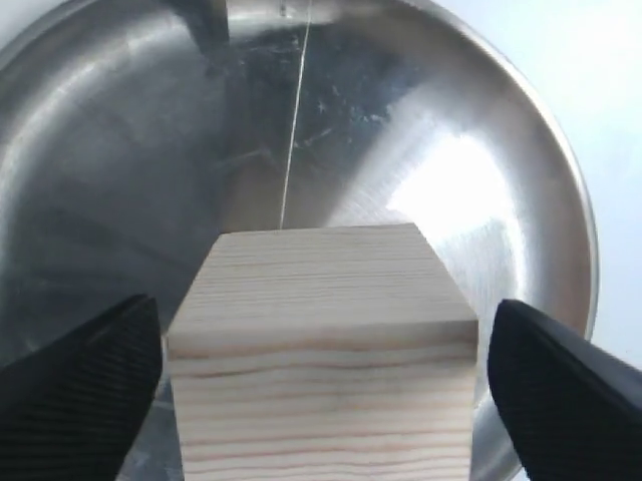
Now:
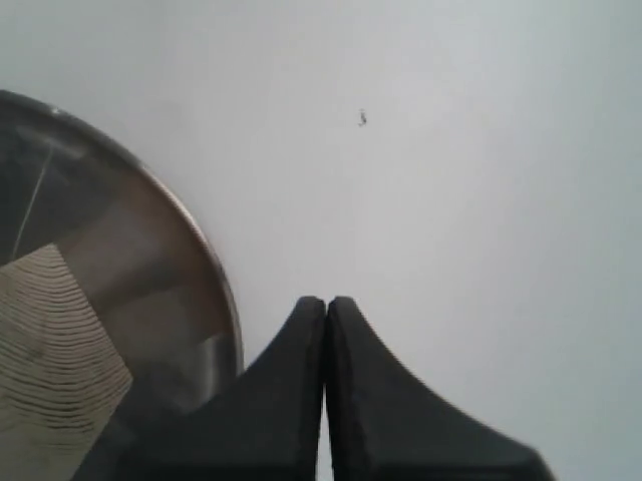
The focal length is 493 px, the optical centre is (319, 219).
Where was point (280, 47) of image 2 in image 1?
out of view
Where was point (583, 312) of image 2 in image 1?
out of view
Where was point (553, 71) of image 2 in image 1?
out of view
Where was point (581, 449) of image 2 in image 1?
out of view
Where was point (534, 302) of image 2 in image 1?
out of view
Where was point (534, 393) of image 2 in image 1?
out of view
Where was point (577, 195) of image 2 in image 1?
out of view
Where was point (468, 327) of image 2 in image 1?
out of view
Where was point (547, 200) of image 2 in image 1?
out of view
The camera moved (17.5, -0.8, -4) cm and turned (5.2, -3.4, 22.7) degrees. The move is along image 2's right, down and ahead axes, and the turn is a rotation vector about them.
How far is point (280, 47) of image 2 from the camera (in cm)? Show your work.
Match in image 1: out of view, so can't triangulate
Depth by eye: about 22.9 cm
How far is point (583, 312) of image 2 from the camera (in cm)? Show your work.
Match in image 1: out of view, so can't triangulate
Depth by eye: about 26.6 cm
